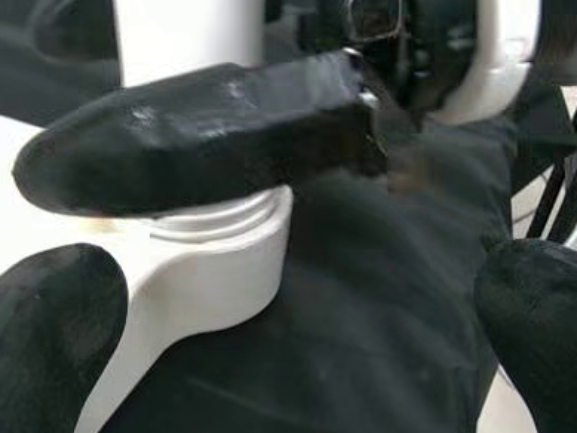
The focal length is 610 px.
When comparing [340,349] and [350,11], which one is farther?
[340,349]

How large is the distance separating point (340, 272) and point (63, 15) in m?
0.14

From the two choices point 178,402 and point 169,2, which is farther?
point 178,402

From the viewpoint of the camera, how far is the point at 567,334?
78 mm

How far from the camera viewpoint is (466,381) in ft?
0.68

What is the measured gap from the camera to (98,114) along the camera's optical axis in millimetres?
105

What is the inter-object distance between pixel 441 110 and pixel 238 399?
0.12m

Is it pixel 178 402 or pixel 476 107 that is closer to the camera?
pixel 476 107

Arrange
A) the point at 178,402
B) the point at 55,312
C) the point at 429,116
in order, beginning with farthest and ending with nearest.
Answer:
the point at 178,402 → the point at 429,116 → the point at 55,312

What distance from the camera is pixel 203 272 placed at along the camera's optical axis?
185 mm

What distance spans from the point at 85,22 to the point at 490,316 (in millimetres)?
143

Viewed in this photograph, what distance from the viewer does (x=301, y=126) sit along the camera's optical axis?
10.2 cm

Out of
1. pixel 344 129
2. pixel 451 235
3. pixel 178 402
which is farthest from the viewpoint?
pixel 451 235

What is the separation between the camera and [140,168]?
0.10 metres

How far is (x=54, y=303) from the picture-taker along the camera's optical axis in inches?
2.94

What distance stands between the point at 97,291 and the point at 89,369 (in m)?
0.01

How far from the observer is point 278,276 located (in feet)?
0.69

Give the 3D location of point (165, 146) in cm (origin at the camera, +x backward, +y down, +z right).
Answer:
(-9.5, -1.1, -2.0)

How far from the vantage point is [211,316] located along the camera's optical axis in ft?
0.66

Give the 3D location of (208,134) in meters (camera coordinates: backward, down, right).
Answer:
(-0.095, -0.013, -0.013)

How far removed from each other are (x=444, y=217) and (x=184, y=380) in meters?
0.14

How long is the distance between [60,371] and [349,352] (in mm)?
158

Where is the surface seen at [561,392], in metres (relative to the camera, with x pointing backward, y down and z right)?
(-0.079, 0.022, 0.035)
